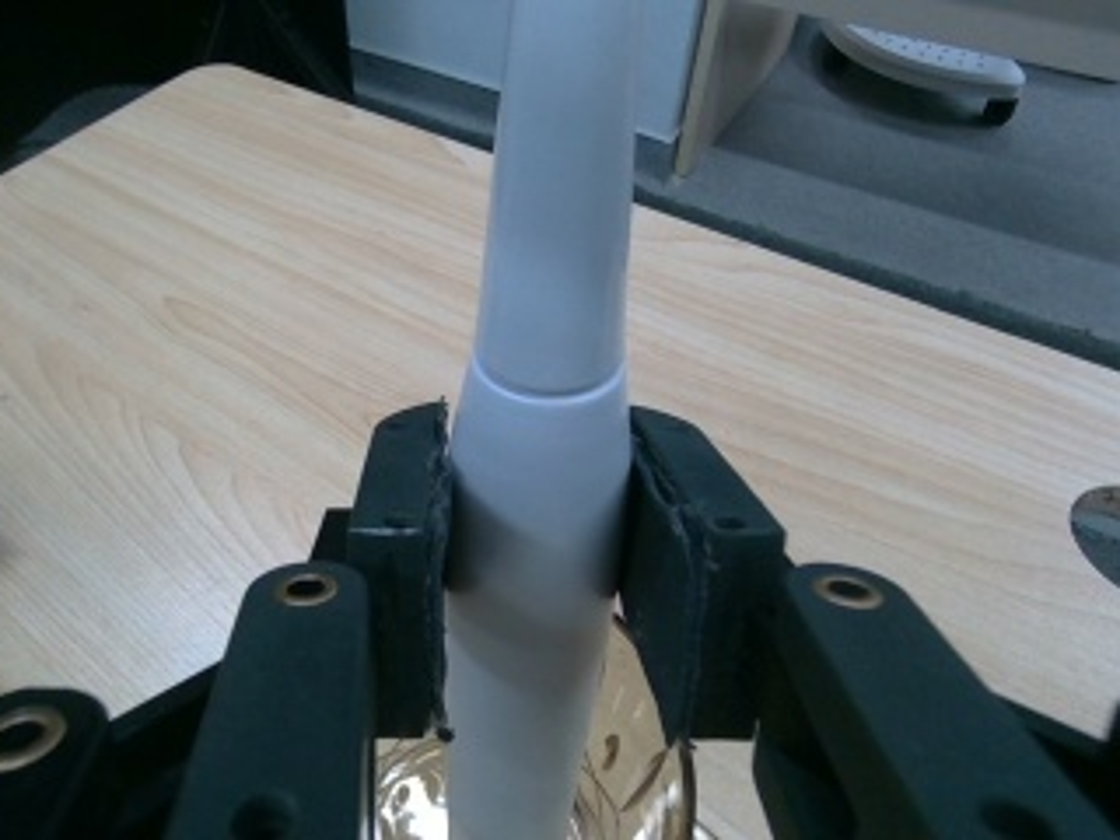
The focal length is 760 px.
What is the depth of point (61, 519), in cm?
28.0
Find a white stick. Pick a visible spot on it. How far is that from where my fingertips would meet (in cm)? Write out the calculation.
Where the fingertips would meet: at (524, 463), depth ≈ 11.2 cm
White stick: at (540, 449), depth ≈ 8.4 cm
Forward = object depth - fingertip depth = 8.4 - 11.2 = -2.8 cm
Right of the fingertips ≈ 0.0 cm
Down from the fingertips ≈ -0.3 cm
Straight-line distance = √(forward² + right² + down²) = √((-2.8)² + 0.0² + (-0.3)²) = 2.8 cm
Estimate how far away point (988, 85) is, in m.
1.405
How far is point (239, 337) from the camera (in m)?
0.336
